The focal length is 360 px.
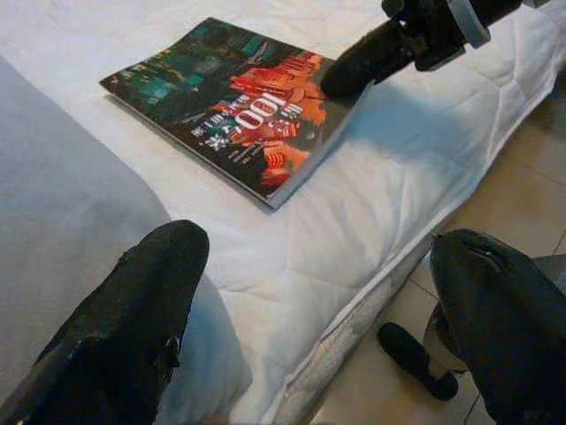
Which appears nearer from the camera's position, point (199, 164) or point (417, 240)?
point (199, 164)

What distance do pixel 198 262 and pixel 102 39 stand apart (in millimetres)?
396

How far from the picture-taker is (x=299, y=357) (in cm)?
27.5

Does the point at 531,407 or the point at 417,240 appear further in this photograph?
the point at 417,240

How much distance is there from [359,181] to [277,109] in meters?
0.097

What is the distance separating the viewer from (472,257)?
0.273 feet

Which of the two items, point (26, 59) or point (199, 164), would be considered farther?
point (26, 59)

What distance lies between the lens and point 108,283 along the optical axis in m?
0.069

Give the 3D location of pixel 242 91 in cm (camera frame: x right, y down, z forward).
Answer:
(-3.9, -11.2, 32.9)

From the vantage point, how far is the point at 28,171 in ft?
0.419

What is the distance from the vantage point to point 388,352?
0.791 meters

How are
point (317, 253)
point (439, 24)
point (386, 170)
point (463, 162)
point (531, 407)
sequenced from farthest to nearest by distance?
point (463, 162), point (386, 170), point (317, 253), point (439, 24), point (531, 407)

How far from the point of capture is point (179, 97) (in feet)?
1.055

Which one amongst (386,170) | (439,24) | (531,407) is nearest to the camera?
(531,407)

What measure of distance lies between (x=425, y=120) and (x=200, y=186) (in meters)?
0.233

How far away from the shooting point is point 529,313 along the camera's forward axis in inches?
2.60

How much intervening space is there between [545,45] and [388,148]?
33.7 centimetres

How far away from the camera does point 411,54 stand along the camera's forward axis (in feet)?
0.840

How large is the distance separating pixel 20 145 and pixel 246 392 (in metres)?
0.195

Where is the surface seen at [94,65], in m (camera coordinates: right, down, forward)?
(-0.194, -0.150, 0.363)

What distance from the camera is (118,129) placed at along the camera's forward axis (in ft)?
1.032

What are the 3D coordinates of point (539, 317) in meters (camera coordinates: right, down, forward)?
(0.045, 0.018, 0.064)

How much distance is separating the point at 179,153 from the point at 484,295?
27.1 cm
